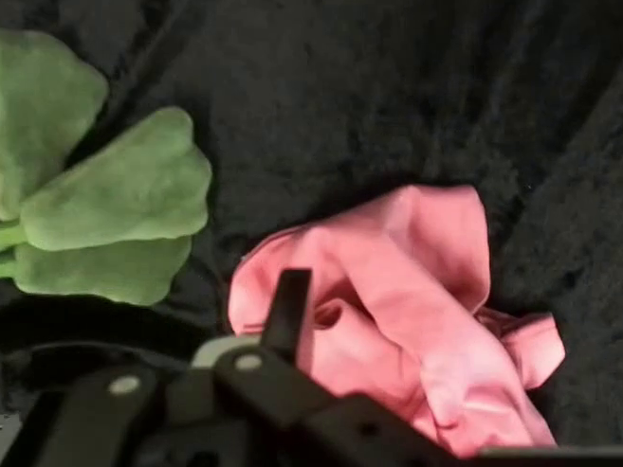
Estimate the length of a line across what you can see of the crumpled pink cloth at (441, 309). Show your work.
Real size ≈ 16.2 cm
Edge pixels: (282, 230), (557, 368)
Apparent size = √((557 - 282)² + (368 - 230)²) = 308 px
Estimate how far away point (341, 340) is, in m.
0.337
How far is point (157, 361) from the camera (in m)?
0.365
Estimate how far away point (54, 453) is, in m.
0.092
